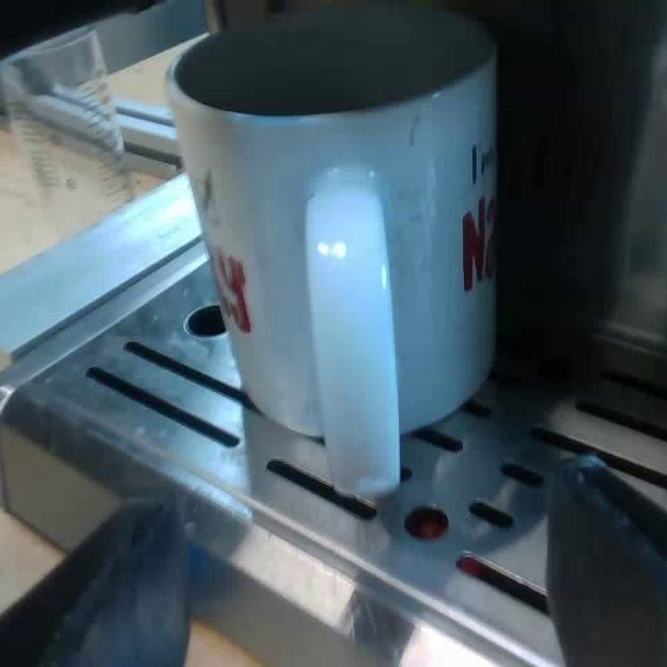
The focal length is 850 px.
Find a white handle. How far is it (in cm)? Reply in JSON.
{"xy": [348, 267], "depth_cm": 16.3}
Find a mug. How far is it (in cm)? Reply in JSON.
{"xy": [335, 125], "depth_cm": 17.6}
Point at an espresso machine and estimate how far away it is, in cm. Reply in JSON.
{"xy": [644, 110], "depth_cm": 21.5}
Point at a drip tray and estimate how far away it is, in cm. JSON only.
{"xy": [128, 406], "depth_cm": 26.0}
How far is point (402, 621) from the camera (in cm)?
19.4
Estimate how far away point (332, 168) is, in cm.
18.1
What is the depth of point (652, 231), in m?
0.233
